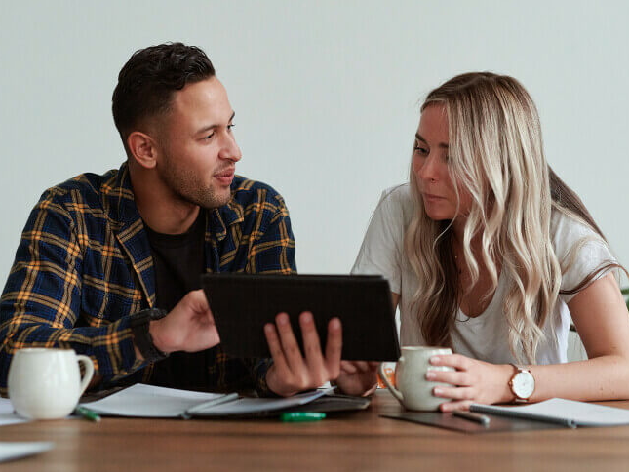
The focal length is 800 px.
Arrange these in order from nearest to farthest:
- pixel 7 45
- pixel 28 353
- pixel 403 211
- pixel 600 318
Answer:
pixel 28 353 → pixel 600 318 → pixel 403 211 → pixel 7 45

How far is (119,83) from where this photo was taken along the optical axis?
2036 mm

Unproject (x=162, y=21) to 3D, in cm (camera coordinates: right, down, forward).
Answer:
(-64, -90, 335)

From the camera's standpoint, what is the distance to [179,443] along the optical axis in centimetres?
98

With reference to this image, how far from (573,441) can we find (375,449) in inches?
10.2

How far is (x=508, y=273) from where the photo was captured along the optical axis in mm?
1742

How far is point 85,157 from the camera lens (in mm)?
3339

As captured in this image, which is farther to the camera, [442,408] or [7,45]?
[7,45]

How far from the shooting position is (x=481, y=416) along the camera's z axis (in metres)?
1.12

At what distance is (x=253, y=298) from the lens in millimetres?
1196

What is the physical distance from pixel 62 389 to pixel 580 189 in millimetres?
2754

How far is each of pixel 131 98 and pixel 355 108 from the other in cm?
155

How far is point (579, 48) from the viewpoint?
3.39m

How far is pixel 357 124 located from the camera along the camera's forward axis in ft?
11.1

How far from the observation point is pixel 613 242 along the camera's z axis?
11.3ft

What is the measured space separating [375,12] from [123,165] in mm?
1770

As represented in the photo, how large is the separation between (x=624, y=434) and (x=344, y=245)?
2.35 meters

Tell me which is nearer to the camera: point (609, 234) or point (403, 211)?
point (403, 211)

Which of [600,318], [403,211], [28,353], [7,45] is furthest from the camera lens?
[7,45]

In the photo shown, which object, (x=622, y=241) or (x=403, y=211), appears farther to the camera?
(x=622, y=241)

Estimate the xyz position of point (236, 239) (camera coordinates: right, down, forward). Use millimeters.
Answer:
(-184, 8, 1889)

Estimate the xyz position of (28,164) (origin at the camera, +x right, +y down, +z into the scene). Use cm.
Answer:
(-119, -30, 333)

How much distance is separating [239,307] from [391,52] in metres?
2.38
